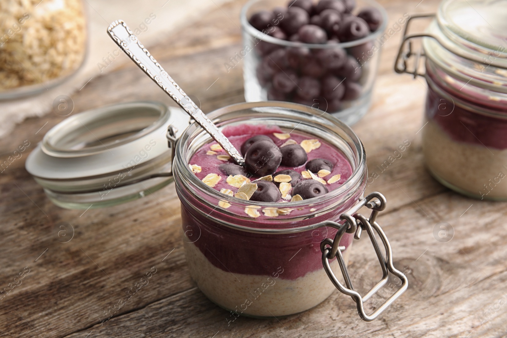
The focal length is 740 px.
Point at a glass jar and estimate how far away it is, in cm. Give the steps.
Position in the image: (282, 239)
Opposite edges: (195, 124), (363, 318)
Size in pixels = sqrt((363 - 195)^2 + (318 - 124)^2) = 257 px
Real size ≈ 12.1 cm
Depth = focal length * real size / size in pixels = 740 * 12.1 / 257 = 34.8 cm
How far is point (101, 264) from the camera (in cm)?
40.7
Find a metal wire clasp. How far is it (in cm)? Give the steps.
Position in the image: (385, 263)
Opposite edges: (360, 201), (369, 321)
Size in pixels = sqrt((369 - 360)^2 + (321 - 201)^2) = 120 px
Real size ≈ 5.4 cm
Depth = focal length * real size / size in pixels = 740 * 5.4 / 120 = 33.3 cm
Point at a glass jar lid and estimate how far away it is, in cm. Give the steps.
Position in the image: (107, 154)
Opposite edges: (35, 180), (187, 125)
Size in pixels = sqrt((187 - 35)^2 + (180 - 125)^2) = 162 px
Real size ≈ 9.3 cm
Depth = focal length * real size / size in pixels = 740 * 9.3 / 162 = 42.5 cm
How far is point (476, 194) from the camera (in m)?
0.450
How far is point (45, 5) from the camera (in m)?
0.524
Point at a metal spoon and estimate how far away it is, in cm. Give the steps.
Position in the image: (167, 83)
Opposite edges: (111, 23), (244, 163)
Size in pixels = sqrt((244 - 111)^2 + (163 - 23)^2) = 193 px
Real size ≈ 9.2 cm
Depth = focal length * real size / size in pixels = 740 * 9.2 / 193 = 35.3 cm
